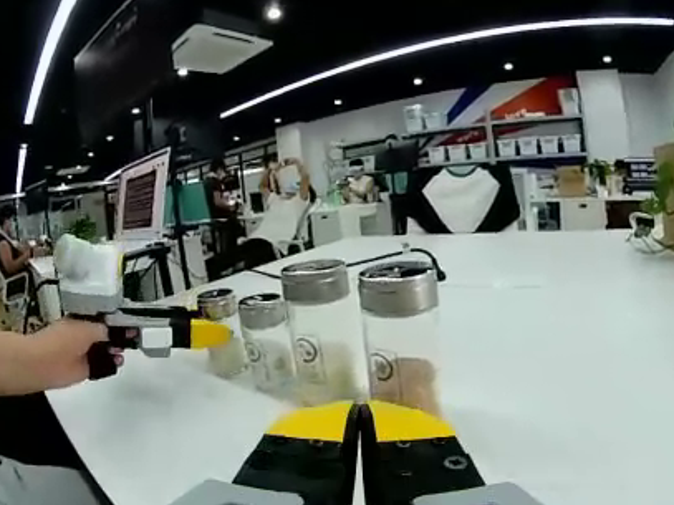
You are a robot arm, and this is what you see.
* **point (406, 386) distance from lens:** 8.8 inches
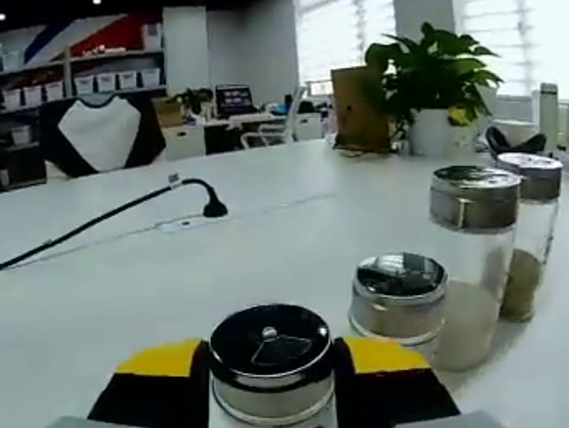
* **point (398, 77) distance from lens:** 32.8 inches
